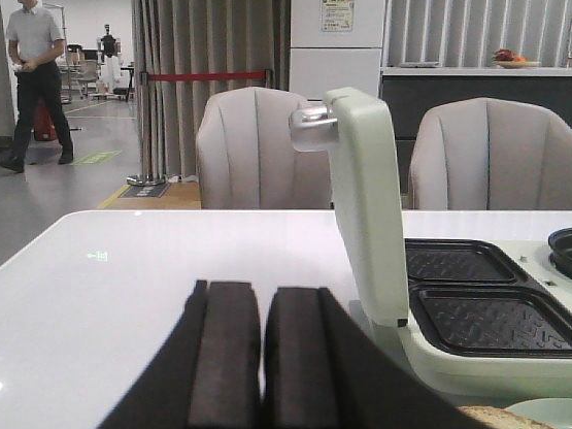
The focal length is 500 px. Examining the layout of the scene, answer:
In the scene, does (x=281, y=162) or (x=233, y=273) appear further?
(x=281, y=162)

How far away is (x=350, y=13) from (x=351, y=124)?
3.03m

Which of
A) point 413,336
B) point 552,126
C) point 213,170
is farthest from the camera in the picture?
point 213,170

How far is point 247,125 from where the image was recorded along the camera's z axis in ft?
5.74

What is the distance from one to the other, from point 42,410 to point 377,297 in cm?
27.9

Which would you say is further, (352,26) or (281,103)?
(352,26)

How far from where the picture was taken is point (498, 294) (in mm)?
487

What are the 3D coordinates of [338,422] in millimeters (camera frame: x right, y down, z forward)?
(8, 32, 80)

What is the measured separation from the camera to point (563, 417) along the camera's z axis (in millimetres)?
390

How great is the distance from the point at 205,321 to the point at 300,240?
68.0cm

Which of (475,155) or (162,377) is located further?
(475,155)

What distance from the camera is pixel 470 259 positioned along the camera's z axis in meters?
0.58

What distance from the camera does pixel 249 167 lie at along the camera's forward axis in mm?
1760

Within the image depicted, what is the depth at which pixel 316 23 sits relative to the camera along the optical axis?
3145mm

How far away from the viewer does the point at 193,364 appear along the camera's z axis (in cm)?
8.4

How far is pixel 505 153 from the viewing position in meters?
1.39

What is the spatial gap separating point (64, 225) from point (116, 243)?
139mm

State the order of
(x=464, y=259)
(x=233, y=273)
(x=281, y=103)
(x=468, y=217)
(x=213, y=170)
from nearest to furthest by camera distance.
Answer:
(x=464, y=259) < (x=233, y=273) < (x=468, y=217) < (x=213, y=170) < (x=281, y=103)

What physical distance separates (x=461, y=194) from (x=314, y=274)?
0.86 meters

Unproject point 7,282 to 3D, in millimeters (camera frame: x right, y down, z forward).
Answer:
(-346, 84, 625)

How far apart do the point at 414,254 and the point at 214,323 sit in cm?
52.3

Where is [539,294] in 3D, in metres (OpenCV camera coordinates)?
(0.236, 0.074, 0.486)

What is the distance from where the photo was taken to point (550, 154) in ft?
4.41
